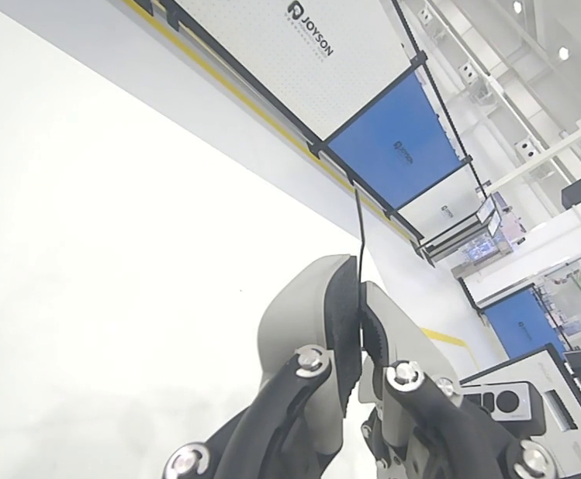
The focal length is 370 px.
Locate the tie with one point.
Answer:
(363, 244)

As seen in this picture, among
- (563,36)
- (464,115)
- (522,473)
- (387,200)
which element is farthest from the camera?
(464,115)

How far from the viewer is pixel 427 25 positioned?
19.858 ft

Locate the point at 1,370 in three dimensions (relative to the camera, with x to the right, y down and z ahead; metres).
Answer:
(-0.146, 0.068, 0.202)

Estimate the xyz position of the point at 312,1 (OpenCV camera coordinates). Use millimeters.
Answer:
(145, -1278, 2065)

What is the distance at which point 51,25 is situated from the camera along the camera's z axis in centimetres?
143.6

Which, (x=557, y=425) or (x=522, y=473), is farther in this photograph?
(x=557, y=425)

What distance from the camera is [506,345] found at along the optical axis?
3.980 metres

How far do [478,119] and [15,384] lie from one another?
6332 millimetres

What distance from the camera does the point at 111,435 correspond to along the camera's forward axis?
215 millimetres

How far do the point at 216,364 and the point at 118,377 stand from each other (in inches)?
3.02

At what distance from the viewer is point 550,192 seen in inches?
180.57

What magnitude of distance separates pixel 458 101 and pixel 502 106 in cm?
68.5

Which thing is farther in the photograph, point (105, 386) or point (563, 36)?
point (563, 36)

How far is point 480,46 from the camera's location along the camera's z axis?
18.581 feet

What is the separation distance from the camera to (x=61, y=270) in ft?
0.844

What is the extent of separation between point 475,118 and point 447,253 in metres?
2.842

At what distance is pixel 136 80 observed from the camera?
1609mm
